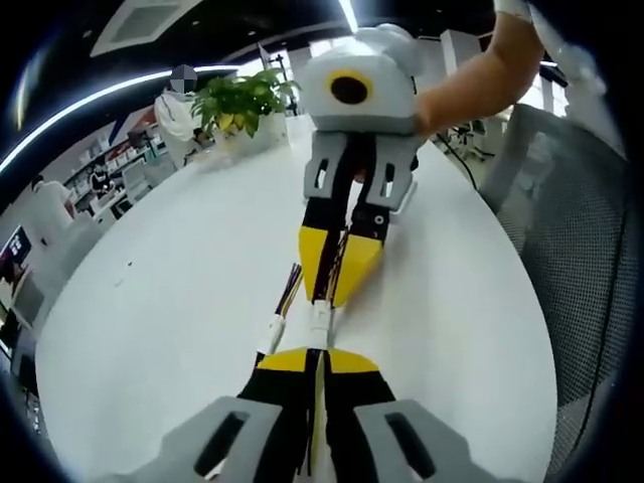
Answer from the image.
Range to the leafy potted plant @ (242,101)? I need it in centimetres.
about 50.3 centimetres
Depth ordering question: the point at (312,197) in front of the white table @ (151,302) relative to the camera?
yes
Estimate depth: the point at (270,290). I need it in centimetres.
about 19.4 centimetres
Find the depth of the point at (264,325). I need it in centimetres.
about 16.6 centimetres
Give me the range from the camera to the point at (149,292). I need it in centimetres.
about 22.3 centimetres
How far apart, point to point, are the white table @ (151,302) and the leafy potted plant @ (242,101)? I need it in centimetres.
about 60.3 centimetres
